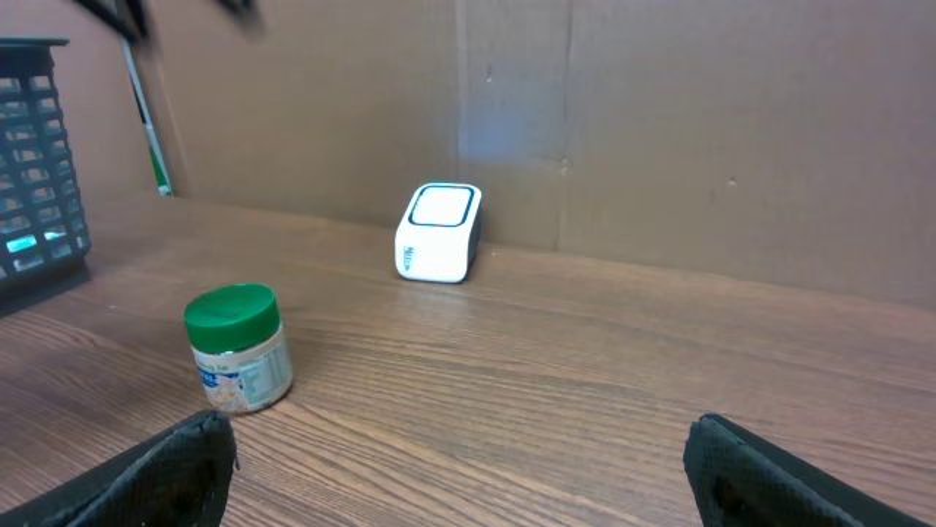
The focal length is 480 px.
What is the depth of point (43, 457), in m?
0.34
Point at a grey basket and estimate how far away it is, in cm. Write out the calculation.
Pixel: (44, 232)
Opposite edges: (44, 38), (44, 278)
Span in pixels = 278 − 38 = 240 px
Actual span ≈ 26.6 cm
Depth = focal length × actual span ÷ span in pixels = 480 × 26.6 ÷ 240 = 53.2 cm
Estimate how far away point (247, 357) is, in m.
0.35
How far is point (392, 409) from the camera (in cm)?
37.9
